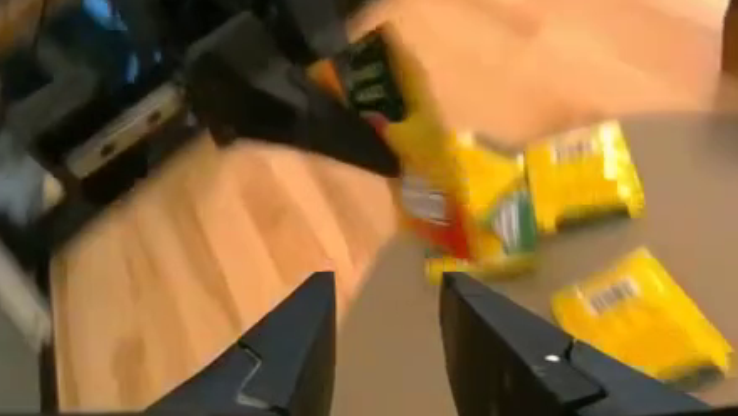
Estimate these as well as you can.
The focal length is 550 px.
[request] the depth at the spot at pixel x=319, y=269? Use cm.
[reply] 42.3 cm
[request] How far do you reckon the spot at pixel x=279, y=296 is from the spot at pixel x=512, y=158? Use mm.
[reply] 206 mm
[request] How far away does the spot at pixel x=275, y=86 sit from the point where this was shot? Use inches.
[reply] 7.3 in
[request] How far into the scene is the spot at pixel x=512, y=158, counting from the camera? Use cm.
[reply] 40.5 cm
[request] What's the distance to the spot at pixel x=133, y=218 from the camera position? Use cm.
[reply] 57.2 cm
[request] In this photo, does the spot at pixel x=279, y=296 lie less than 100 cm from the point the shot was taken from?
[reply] Yes
